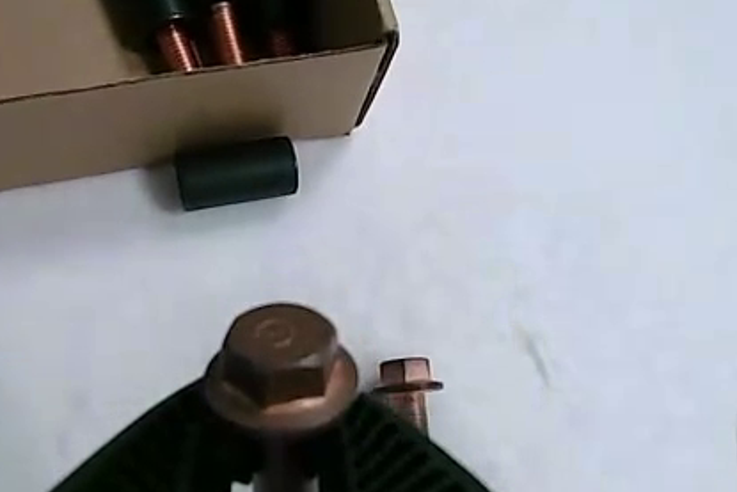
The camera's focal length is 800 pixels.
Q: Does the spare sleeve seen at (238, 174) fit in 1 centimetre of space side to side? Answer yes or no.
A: no
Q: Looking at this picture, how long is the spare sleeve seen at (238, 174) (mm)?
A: 44 millimetres
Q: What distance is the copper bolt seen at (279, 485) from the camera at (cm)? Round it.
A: 12 centimetres
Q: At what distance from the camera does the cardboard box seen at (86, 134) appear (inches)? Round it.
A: 11 inches
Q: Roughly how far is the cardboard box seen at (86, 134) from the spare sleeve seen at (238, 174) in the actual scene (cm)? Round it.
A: 5 centimetres
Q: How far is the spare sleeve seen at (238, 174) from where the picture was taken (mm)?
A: 285 millimetres
